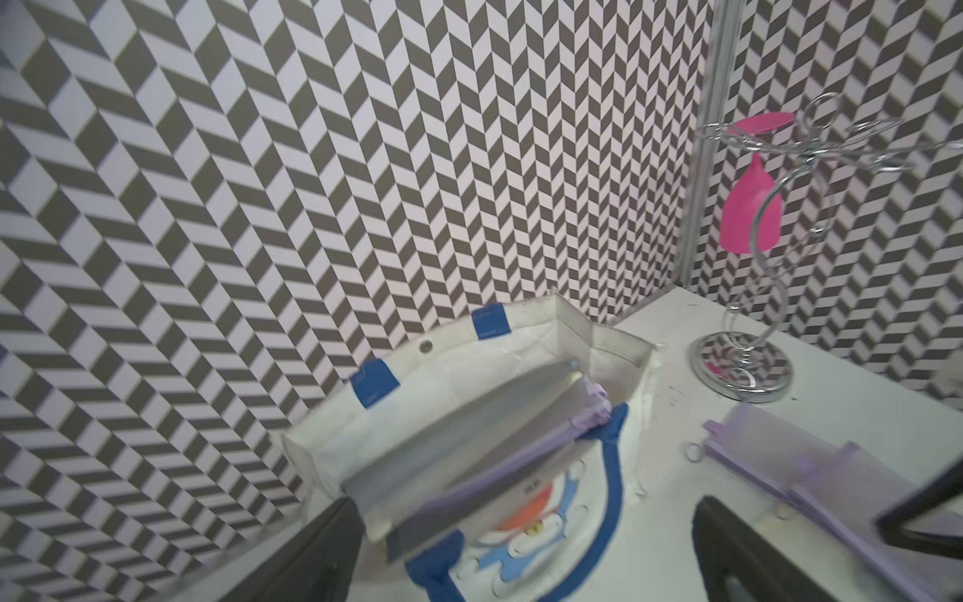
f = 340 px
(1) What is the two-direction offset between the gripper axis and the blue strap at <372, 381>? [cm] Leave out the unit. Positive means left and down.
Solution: +13.4, +13.6
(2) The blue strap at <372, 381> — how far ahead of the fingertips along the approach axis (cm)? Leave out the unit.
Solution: 22.6
